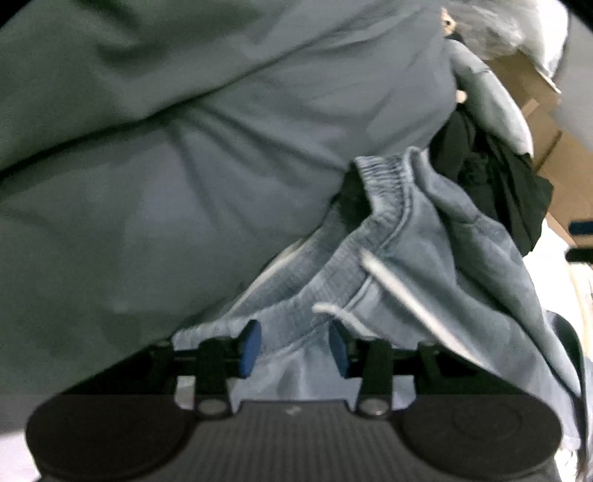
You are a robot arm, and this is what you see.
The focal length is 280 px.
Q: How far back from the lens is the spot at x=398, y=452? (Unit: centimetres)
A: around 4.1 centimetres
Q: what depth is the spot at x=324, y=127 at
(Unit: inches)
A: around 9.5 inches
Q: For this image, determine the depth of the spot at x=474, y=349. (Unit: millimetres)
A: around 191 millimetres
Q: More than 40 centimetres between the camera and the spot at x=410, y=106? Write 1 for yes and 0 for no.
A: 0
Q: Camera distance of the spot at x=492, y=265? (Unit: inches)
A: around 9.6 inches
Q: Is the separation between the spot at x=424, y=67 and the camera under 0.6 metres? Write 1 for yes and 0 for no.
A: 1
